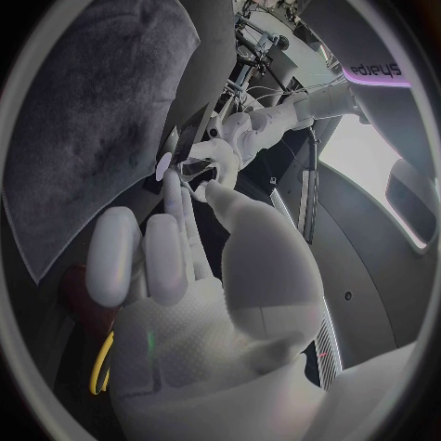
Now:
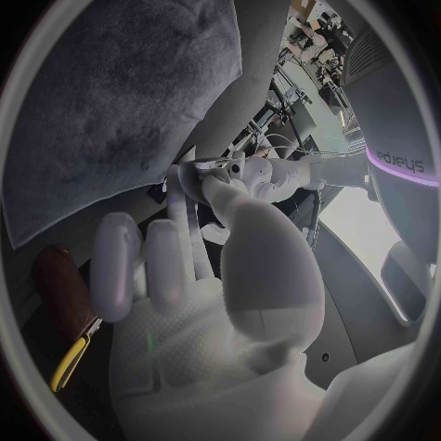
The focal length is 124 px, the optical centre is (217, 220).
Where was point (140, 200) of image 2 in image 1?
[138, 195]
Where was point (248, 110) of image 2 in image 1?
[220, 73]
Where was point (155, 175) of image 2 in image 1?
[145, 167]
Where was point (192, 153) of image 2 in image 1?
[175, 134]
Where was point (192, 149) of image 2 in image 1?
[173, 130]
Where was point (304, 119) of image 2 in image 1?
[284, 63]
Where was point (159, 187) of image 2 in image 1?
[152, 177]
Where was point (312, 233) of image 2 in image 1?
[313, 174]
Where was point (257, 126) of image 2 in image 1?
[237, 86]
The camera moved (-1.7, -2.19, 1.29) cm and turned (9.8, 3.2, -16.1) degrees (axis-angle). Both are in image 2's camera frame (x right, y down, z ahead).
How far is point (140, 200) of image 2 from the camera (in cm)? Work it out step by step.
Same point in image 1: (138, 195)
Lens distortion: too large to triangulate
Depth by eye ≈ 27.7 cm
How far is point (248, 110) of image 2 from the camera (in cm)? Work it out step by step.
Same point in image 1: (220, 73)
Lens distortion: too large to triangulate
Depth by eye ≈ 44.5 cm
